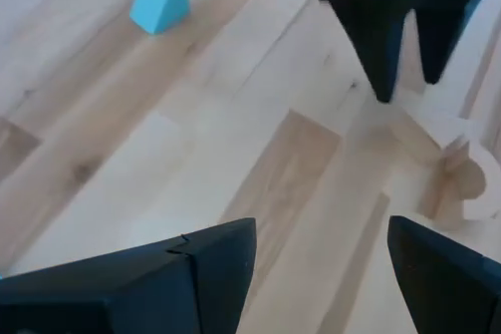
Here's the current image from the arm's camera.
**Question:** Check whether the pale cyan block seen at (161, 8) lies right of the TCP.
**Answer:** No.

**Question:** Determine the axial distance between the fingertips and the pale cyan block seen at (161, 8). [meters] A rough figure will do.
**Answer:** 0.18 meters or so.

